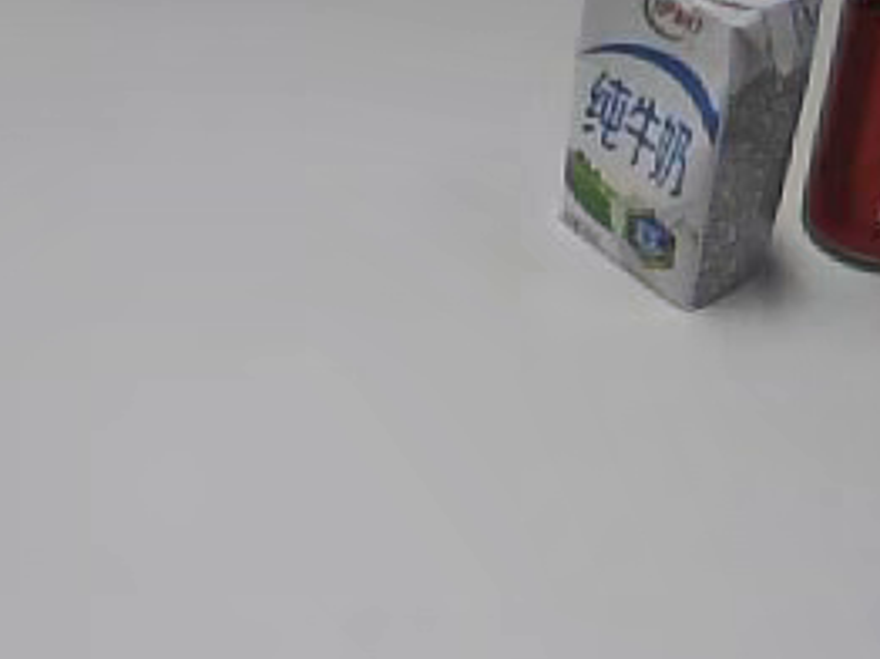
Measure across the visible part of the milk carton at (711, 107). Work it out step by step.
True span ~ 6.7 cm
Edges: (576, 85), (794, 121)
Apparent span = sqrt((794 - 576)**2 + (121 - 85)**2) = 221 px
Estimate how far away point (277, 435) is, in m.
0.469
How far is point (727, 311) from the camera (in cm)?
51.8
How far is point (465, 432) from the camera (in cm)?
47.4
